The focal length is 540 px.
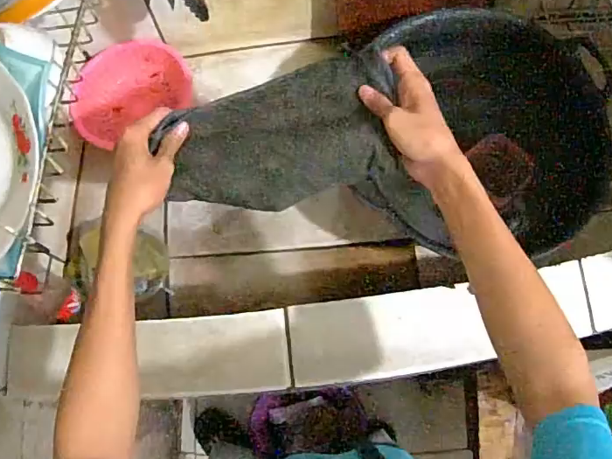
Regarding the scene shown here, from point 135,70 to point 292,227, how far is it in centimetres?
40.9

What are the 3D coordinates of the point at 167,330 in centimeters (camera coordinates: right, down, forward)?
(-17.1, 12.8, 64.7)

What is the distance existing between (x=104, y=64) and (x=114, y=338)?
2.094 ft

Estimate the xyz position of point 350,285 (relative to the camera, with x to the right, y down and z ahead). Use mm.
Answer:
(71, 88, 849)

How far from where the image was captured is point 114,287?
44.9 cm

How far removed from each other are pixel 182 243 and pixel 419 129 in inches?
20.26

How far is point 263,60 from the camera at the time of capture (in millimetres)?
974

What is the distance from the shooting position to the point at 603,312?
0.640m

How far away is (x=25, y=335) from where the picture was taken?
675mm

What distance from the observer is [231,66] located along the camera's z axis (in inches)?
38.68

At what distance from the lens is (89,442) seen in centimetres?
38.7

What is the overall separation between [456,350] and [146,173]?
1.454ft

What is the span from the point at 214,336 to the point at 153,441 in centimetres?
74.7

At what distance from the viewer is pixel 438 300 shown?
26.61 inches

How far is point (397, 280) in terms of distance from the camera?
84.4 cm

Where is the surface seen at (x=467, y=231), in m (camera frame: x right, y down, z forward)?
(0.143, 0.003, 0.462)

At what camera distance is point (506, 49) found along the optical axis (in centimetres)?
73.2
